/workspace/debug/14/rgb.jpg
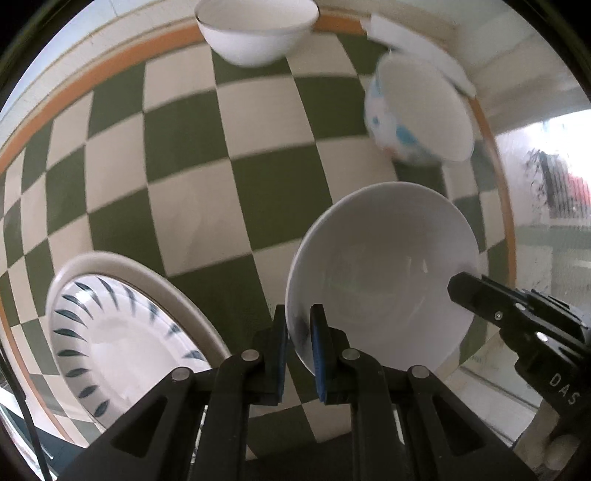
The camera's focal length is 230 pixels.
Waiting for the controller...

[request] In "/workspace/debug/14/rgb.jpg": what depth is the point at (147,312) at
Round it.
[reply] 13 cm.
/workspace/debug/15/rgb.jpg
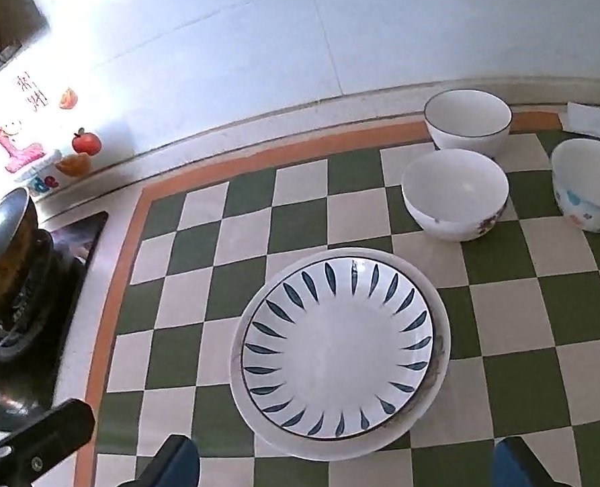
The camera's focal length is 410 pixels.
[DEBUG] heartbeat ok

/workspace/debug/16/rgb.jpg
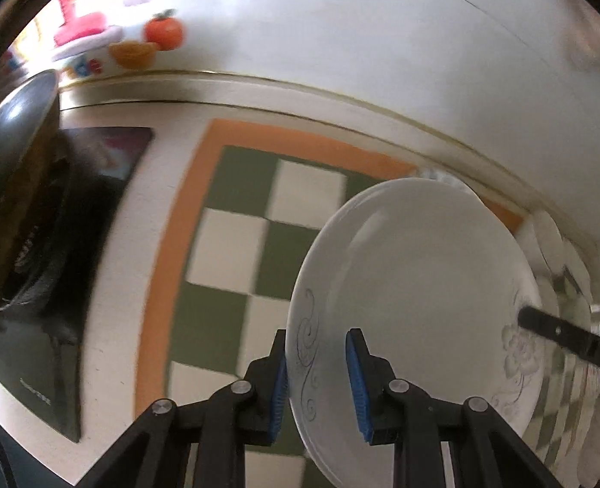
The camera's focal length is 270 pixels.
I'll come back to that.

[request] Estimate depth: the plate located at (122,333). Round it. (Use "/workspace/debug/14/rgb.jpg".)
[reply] 14 cm.
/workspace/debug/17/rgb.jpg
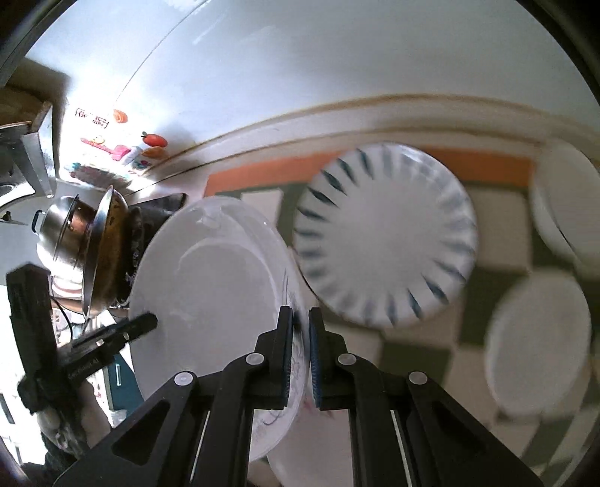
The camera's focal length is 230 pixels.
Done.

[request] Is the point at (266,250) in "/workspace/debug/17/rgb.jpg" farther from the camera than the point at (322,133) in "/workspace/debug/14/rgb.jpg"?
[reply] No.
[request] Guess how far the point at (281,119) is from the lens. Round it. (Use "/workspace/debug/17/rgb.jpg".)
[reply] 26 cm.
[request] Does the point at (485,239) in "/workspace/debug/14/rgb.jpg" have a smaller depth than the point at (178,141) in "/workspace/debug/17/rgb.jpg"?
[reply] Yes.
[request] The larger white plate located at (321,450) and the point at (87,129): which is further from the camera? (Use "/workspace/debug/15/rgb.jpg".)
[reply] The point at (87,129).
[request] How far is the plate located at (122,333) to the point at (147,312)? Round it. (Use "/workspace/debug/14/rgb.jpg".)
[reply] 4 cm.
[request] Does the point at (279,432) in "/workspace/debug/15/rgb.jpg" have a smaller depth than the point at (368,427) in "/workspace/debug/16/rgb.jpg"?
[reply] No.
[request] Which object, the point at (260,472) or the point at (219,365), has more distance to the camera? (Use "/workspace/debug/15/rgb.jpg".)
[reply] The point at (219,365).
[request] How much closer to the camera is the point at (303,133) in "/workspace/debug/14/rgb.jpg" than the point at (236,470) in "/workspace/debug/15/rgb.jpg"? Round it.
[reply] 16 cm.
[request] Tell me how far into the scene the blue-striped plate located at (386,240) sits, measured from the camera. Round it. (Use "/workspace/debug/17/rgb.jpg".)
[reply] 22 cm.
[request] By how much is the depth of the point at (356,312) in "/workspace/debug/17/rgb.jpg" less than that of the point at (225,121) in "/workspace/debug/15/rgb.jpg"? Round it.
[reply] 40 cm.
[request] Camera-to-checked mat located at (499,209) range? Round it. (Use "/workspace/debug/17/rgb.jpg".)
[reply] 17 cm.
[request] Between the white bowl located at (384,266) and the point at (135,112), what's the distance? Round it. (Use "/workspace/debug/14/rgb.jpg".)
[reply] 25 cm.
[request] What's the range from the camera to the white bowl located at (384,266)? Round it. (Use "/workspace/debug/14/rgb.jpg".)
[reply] 14 cm.
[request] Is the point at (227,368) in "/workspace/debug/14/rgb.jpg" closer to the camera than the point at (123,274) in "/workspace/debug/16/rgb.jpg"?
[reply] Yes.
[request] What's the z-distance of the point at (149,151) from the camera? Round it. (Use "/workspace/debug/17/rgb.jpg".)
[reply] 35 cm.
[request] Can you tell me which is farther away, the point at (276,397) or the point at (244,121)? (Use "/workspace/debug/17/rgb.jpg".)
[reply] The point at (244,121).
